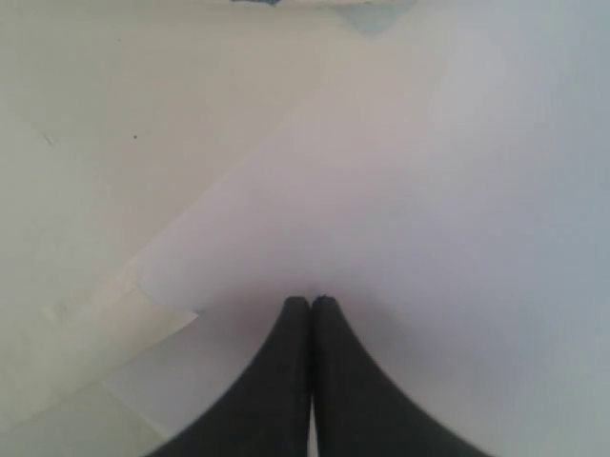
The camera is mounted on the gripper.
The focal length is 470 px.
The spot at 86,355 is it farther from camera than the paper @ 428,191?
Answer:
No.
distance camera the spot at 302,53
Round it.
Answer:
16 cm from the camera.
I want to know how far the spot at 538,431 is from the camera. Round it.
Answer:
The spot at 538,431 sits about 15 cm away.
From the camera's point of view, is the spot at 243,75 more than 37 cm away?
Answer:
No.
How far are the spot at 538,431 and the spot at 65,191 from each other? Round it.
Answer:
~16 cm
